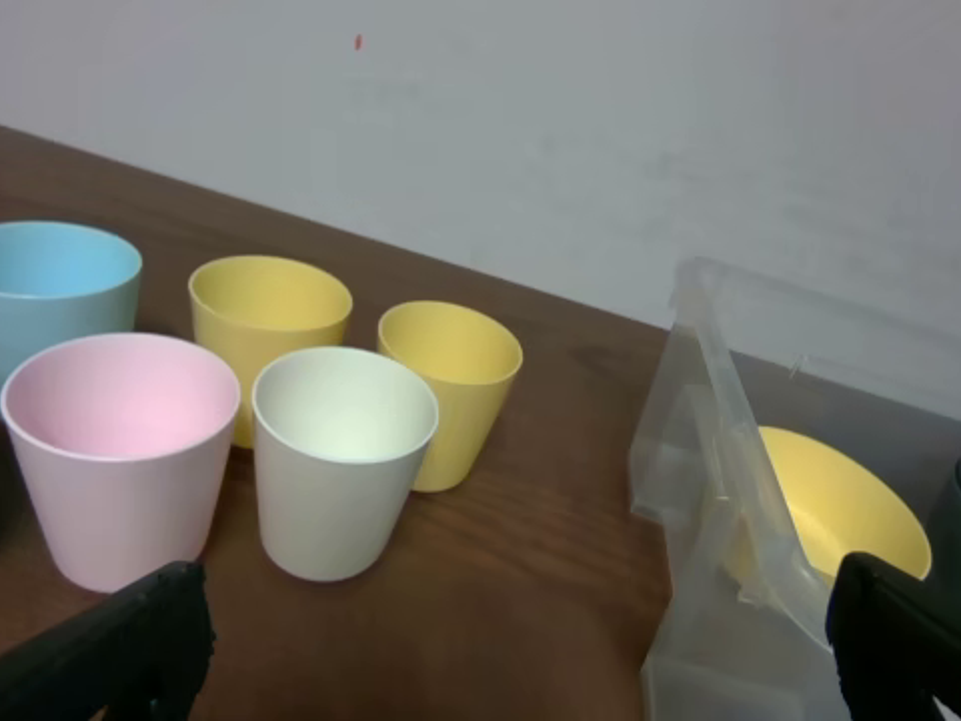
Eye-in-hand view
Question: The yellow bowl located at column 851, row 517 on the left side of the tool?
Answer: no

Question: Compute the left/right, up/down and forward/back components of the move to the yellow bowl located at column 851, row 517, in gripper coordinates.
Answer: right: 0.195 m / down: 0.168 m / forward: 0.219 m

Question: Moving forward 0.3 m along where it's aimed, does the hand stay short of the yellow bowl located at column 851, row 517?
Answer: no

